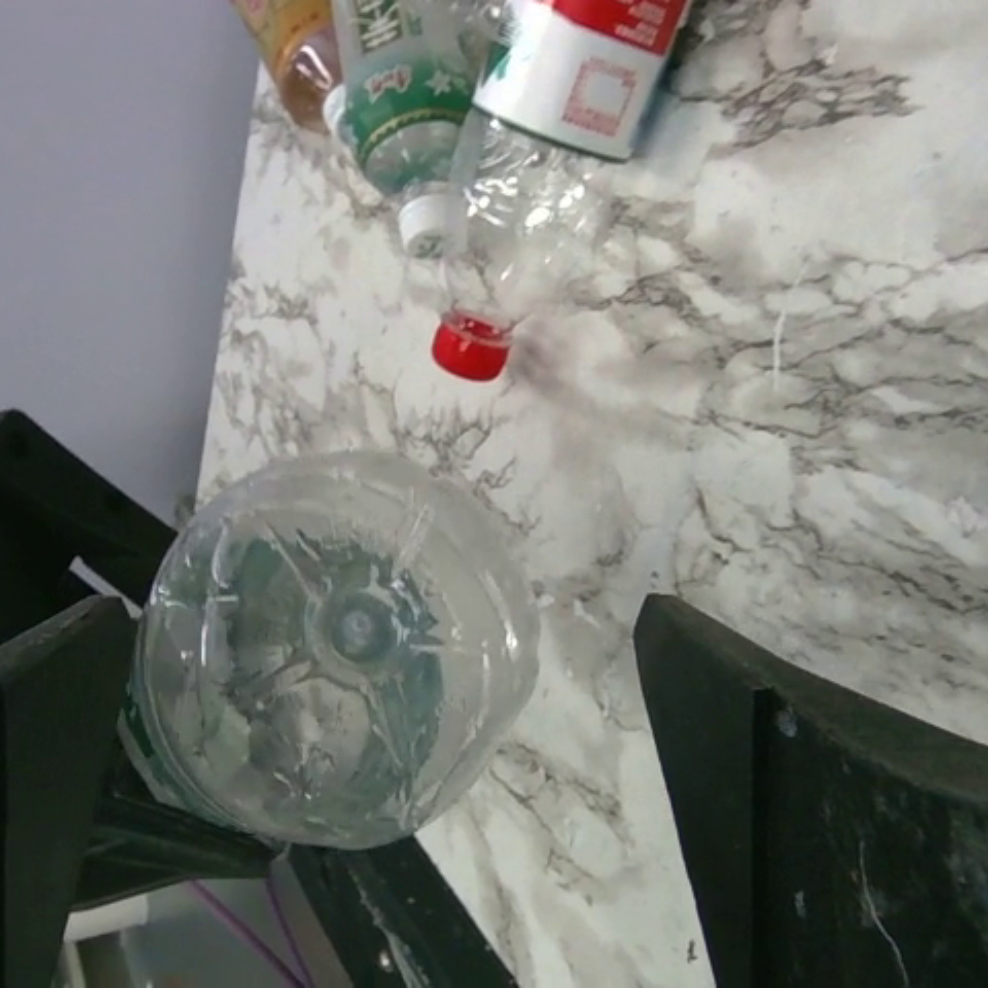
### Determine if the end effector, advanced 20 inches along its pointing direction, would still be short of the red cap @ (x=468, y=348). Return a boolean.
false

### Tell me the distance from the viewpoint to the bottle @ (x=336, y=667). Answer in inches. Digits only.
5.8

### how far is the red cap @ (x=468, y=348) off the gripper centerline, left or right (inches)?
1.2 right

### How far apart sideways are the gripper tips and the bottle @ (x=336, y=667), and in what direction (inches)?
0.3 left

